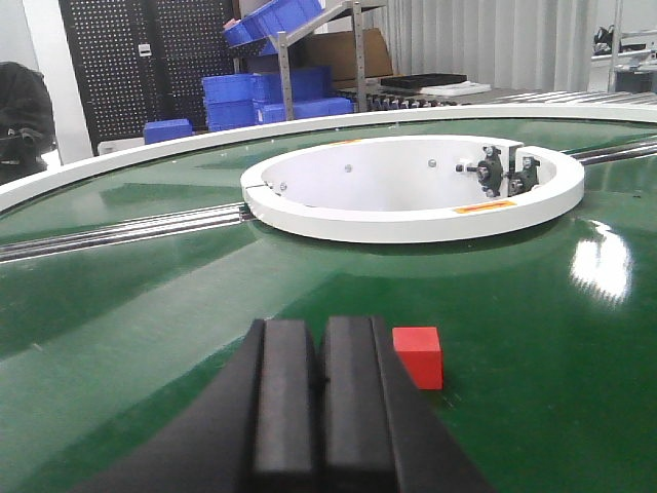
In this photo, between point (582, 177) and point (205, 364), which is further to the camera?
point (582, 177)

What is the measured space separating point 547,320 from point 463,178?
69.9 cm

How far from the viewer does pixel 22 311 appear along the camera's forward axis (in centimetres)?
58.4

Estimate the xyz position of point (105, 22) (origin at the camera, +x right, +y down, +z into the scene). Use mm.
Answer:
(-1675, -1617, 4071)

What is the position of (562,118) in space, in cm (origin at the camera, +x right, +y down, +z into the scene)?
(71.6, -30.9, 148.4)

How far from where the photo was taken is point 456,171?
1.138 m

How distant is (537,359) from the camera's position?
41.2cm

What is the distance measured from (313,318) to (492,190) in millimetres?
688

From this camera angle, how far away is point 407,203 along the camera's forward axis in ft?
4.096

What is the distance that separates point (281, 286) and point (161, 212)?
44.0 cm

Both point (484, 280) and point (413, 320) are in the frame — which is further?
point (484, 280)

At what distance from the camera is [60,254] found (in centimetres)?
76.1

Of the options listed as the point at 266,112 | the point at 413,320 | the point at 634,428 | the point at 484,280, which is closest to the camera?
the point at 634,428

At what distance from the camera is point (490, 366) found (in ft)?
1.349

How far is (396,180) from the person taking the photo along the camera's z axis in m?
1.238

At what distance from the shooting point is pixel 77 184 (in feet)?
4.073

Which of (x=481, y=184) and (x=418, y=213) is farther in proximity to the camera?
(x=481, y=184)

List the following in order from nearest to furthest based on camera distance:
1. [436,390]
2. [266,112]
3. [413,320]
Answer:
[436,390] < [413,320] < [266,112]

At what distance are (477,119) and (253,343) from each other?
1.657 metres

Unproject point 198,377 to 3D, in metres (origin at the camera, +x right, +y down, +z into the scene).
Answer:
(-0.099, 0.129, 0.431)

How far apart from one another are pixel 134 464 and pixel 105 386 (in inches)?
15.76

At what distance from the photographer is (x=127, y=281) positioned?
636 millimetres

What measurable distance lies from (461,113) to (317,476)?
5.588 ft
